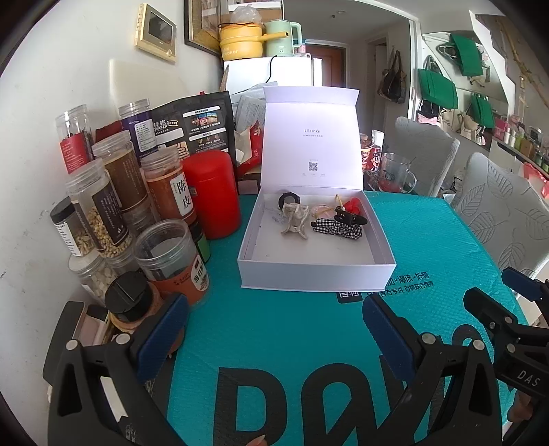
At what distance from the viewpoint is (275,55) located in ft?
2.60

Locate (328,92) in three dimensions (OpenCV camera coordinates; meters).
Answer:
(0.126, -0.318, 0.392)

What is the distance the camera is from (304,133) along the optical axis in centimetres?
42.9

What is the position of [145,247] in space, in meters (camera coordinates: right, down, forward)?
(-0.172, 0.021, 0.246)

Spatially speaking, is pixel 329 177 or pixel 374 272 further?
pixel 329 177

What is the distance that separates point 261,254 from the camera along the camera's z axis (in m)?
0.35

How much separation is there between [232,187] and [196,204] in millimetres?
73

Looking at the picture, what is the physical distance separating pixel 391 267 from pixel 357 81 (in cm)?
350.7

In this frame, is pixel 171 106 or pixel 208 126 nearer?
pixel 171 106

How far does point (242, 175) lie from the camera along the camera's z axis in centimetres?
49.4

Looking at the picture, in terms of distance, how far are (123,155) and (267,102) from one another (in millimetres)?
368

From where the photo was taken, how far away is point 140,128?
0.854ft

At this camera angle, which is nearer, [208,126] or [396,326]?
[396,326]

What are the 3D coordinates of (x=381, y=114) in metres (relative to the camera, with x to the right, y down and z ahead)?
(1.401, -1.518, 2.159)

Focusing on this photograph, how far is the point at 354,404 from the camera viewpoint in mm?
160

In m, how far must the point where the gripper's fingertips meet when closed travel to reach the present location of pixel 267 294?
0.17

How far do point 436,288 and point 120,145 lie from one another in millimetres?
511

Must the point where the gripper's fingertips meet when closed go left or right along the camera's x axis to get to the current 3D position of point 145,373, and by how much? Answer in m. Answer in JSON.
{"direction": "left", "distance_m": 0.048}

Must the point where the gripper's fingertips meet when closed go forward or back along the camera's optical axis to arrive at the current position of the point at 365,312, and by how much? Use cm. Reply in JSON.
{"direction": "back", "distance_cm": 3.0}

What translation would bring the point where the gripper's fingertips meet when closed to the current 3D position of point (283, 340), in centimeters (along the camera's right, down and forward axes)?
(1.3, 9.9, 10.4)

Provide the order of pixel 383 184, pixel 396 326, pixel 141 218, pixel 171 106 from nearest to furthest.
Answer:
pixel 396 326 → pixel 141 218 → pixel 171 106 → pixel 383 184

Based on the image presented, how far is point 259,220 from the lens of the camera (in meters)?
0.41

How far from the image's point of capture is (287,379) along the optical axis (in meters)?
0.20

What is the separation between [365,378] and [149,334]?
233mm

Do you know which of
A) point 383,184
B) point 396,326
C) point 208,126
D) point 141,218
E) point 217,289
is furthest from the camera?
point 383,184

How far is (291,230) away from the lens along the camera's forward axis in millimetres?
373

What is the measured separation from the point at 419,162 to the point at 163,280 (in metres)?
1.00
